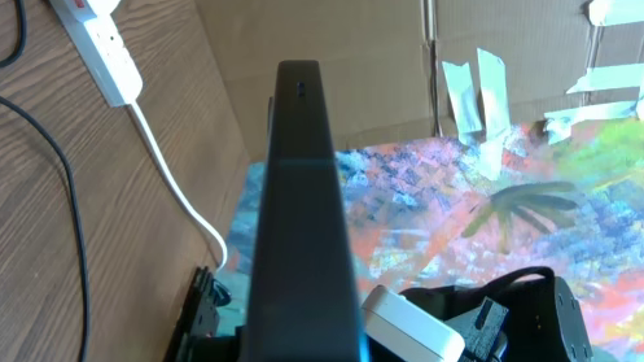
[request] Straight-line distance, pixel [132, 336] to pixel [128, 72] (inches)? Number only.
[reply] 12.7
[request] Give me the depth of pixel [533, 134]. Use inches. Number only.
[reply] 38.8
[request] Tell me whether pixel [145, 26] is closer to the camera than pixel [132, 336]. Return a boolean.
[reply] false
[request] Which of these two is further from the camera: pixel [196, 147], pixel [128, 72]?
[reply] pixel [196, 147]
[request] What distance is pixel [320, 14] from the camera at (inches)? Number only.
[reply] 33.1
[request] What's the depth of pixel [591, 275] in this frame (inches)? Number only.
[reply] 49.0
